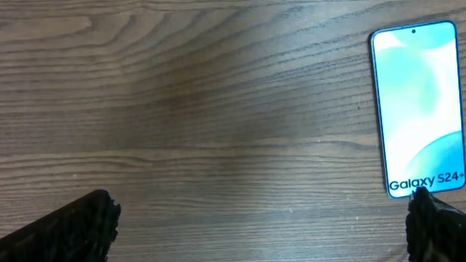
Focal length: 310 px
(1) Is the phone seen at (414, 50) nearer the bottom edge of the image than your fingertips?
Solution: no
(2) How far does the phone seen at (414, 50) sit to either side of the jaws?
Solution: right 131 millimeters
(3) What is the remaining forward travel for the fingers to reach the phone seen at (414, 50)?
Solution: 192 millimeters
